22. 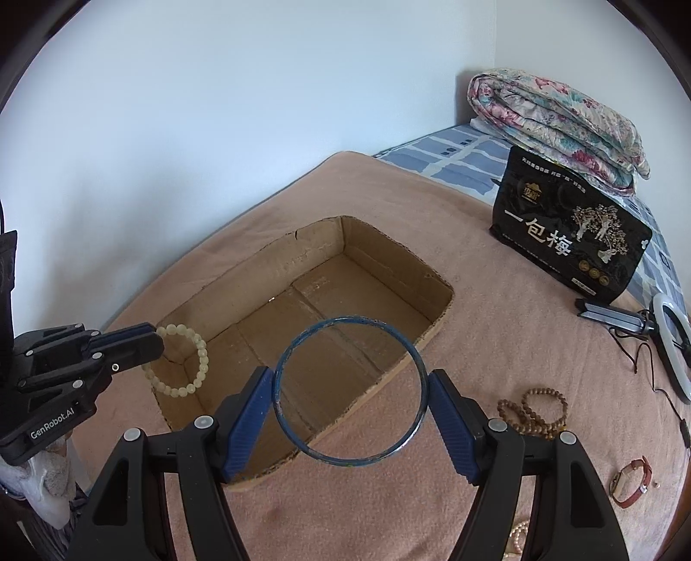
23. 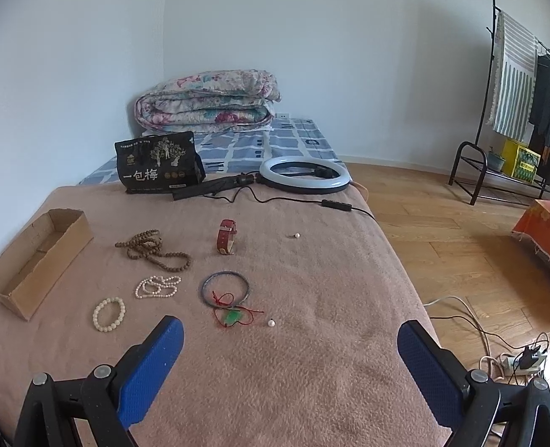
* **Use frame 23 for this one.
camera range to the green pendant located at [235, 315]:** 32.5 cm
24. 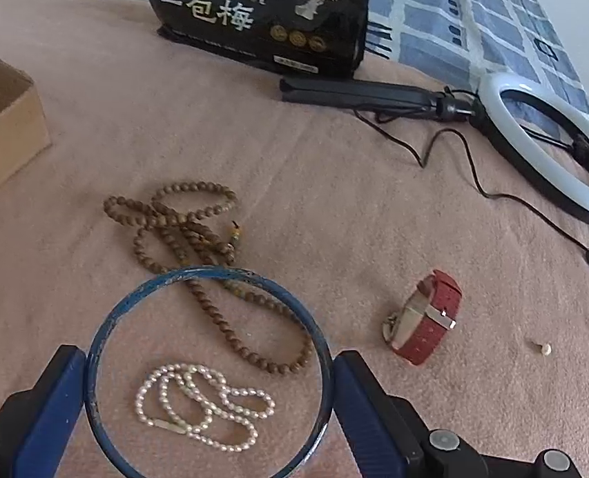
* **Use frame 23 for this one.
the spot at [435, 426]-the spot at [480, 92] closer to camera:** the spot at [435, 426]
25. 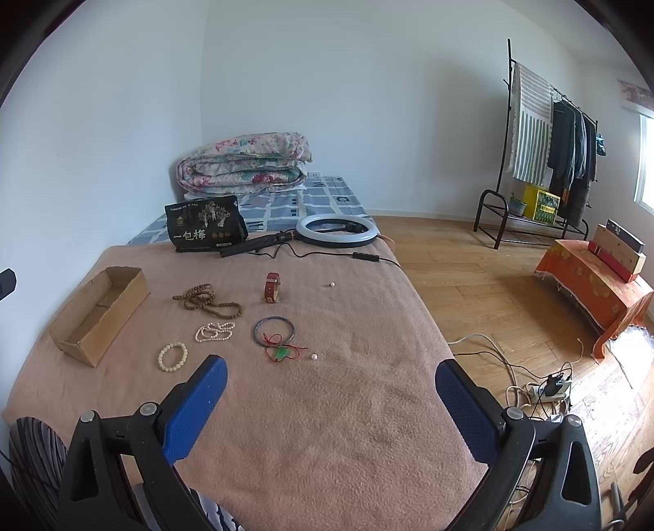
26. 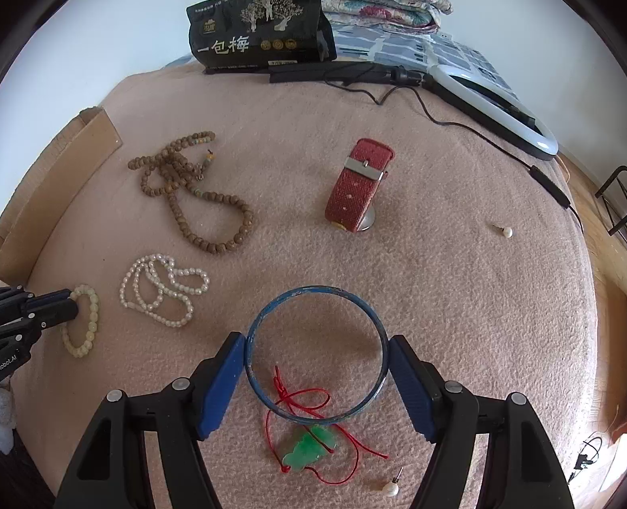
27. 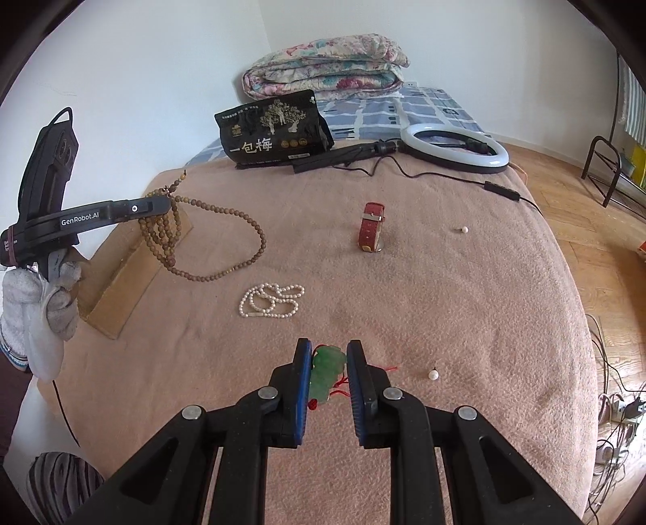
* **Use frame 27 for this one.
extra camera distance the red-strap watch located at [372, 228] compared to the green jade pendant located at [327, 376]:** 13.8 cm
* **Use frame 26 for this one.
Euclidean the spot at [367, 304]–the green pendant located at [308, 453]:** 8.6 cm
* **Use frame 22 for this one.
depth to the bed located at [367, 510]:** 16.7 cm
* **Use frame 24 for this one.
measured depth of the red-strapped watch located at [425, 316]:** 23.1 cm
